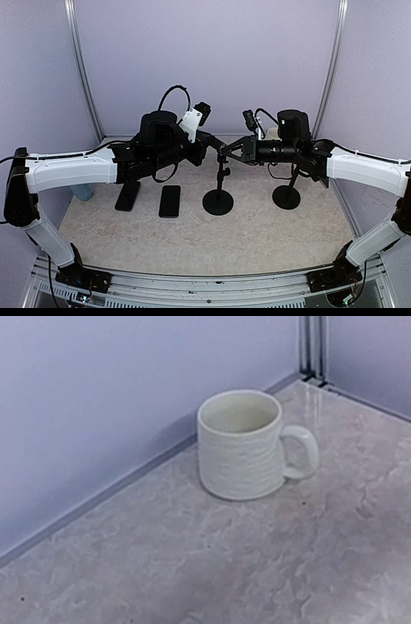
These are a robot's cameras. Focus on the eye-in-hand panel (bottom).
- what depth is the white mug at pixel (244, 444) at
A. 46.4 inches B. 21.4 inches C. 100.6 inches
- B.
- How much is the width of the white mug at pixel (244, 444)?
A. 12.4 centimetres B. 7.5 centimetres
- A.
